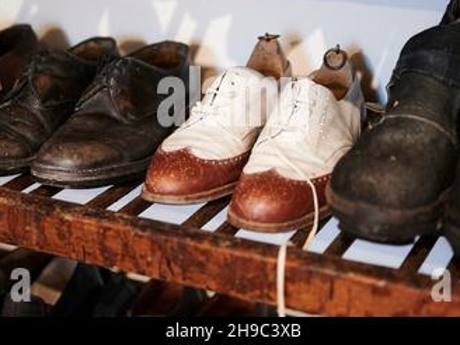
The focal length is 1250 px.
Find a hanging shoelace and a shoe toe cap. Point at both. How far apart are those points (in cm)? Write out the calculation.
Hanging shoelace: at (316, 208), depth ≈ 128.3 cm
Shoe toe cap: at (190, 173), depth ≈ 133.1 cm
Difference in the image plane ≈ 13.5 cm
Depth difference = 133.1 - 128.3 = 4.8 cm
Total distance = √(difference in the image plane² + depth difference²) = √(13.5² + 4.8²) = 14.3 cm
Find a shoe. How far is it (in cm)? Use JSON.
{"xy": [411, 135], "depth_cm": 124.5}
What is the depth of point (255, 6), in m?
1.576
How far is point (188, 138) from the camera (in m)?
1.363
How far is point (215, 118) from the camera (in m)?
1.382
